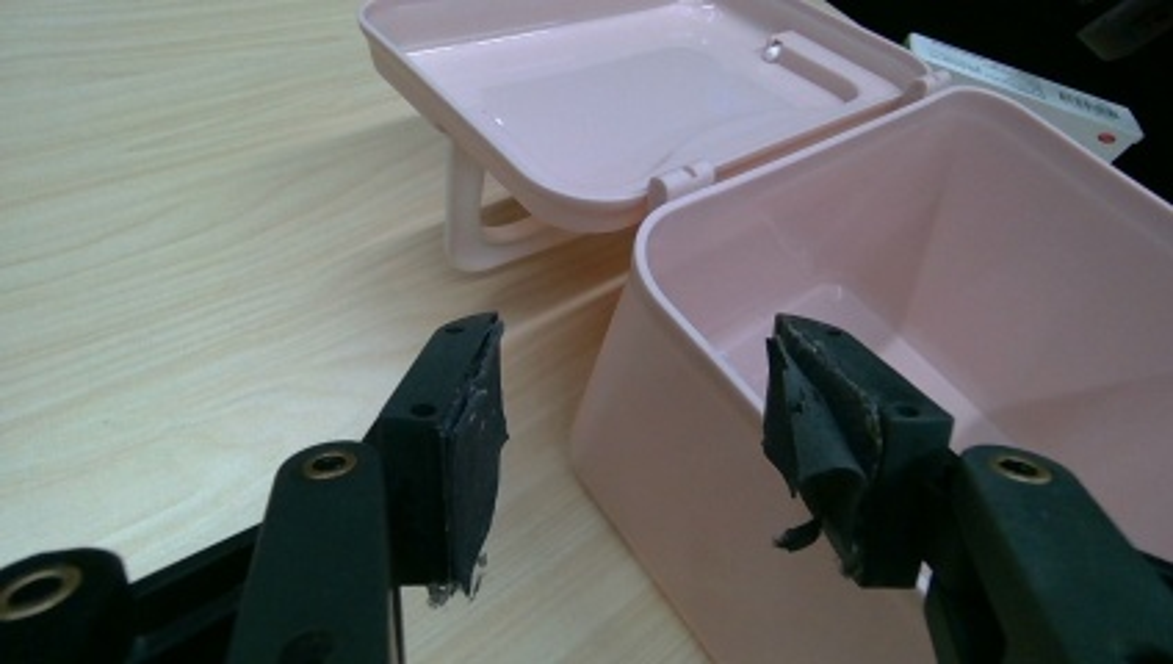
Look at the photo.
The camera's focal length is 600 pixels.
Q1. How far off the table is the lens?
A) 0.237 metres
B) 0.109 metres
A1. A) 0.237 metres

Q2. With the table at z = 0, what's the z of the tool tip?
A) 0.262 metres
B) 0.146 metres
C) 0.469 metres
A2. B) 0.146 metres

